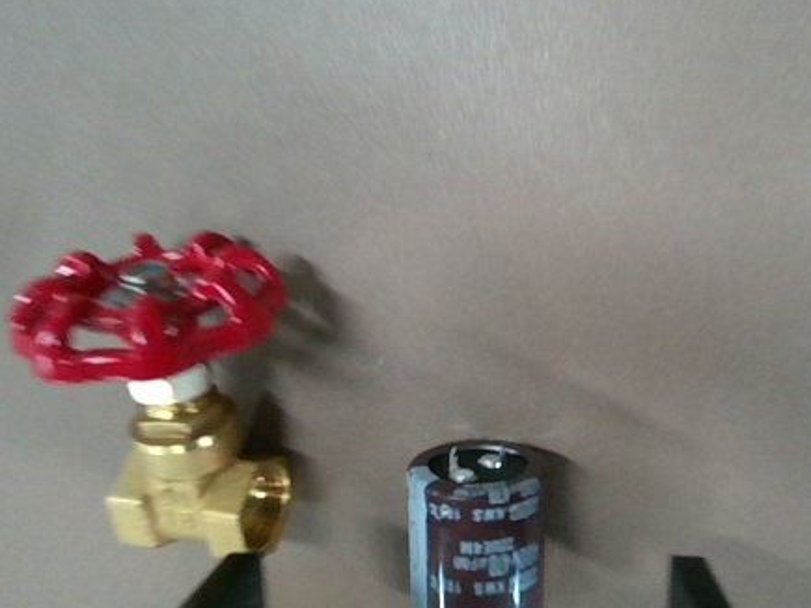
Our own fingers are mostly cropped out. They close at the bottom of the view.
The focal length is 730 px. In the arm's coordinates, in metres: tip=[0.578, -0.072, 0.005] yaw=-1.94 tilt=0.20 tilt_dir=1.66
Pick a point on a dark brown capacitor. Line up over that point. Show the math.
Dark brown capacitor: pixel (481, 564)
Spot straight below the gripper: (465, 598)
Gap right in the picture ≈ 0.007 m
Gap up in the picture ≈ 0.017 m
Picture right, in the arm's axes = (cos(yaw), sin(yaw)) = (cos(-1.94), sin(-1.94)) = (-0.361, -0.933)
Picture up, in the arm's axes = (-sin(yaw), cos(yaw)) = (0.933, -0.361)
Move = gap right × picture right + gap up × picture up = 0.007 × (-0.361, -0.933) + 0.017 × (0.933, -0.361) = (0.013, -0.013) m
Goal = tip + move = (0.578, -0.072) + (0.013, -0.013) = (0.591, -0.085) m
Distance to move = √(0.013² + (-0.013)²) = 0.018 m
Lined up already (within 0.02 m)? 0.018 < 0.02, so yes
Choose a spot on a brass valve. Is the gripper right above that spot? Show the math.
Brass valve: pixel (161, 373)
Spot straight below the gripper: (465, 598)
Gap right in the picture ≈ -0.048 m
Gap up in the picture ≈ 0.058 m
Picture right, in the arm's axes = (cos(yaw), sin(yaw)) = (cos(-1.94), sin(-1.94)) = (-0.361, -0.933)
Picture up, in the arm's axes = (-sin(yaw), cos(yaw)) = (0.933, -0.361)
Move = gap right × picture right + gap up × picture up = -0.048 × (-0.361, -0.933) + 0.058 × (0.933, -0.361) = (0.071, 0.024) m
Goal = tip + move = (0.578, -0.072) + (0.071, 0.024) = (0.649, -0.048) m
Distance to move = √(0.071² + 0.024²) = 0.075 m
Lined up (within 0.02 m)? 0.075 ≥ 0.02, so no
